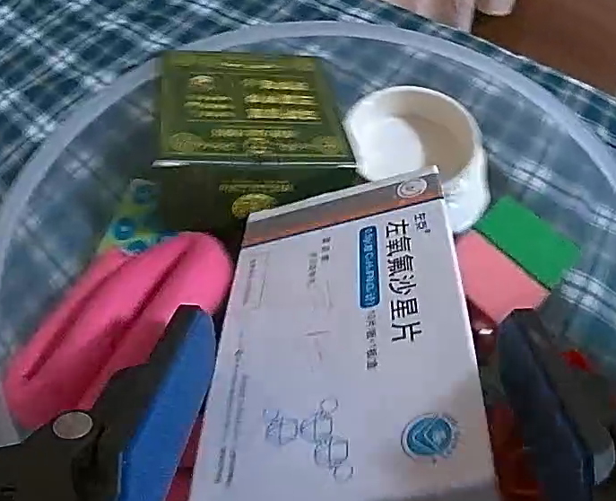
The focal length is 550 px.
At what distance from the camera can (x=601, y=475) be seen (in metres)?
0.069

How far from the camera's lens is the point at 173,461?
0.307 ft

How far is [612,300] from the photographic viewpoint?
0.183 m

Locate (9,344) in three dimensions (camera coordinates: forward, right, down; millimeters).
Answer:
(154, -93, 32)

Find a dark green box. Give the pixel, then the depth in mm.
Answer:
[248, 119], 178 mm

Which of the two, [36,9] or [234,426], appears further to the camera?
[36,9]

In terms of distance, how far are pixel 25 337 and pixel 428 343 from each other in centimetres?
12.6

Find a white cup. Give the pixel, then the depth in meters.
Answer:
[414,137], 0.209 meters

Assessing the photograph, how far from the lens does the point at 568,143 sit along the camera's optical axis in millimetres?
191

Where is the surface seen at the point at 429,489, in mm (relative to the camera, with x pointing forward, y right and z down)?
(93, 21, 44)

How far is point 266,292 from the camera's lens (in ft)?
0.476

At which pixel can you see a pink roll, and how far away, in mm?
(118, 326), 145 mm

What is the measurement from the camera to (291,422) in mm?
112

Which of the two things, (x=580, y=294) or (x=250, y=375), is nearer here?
(x=250, y=375)

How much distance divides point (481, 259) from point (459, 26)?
1.240 m

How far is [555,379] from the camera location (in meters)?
0.089

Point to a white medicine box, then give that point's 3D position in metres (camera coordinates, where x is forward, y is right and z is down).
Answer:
[351,353], at (0.121, 0.009, 0.023)

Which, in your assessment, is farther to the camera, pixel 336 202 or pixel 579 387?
pixel 336 202

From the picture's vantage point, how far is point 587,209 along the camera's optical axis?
19.6 centimetres

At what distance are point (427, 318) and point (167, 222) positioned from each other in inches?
3.54

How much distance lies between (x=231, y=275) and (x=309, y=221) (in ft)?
0.091
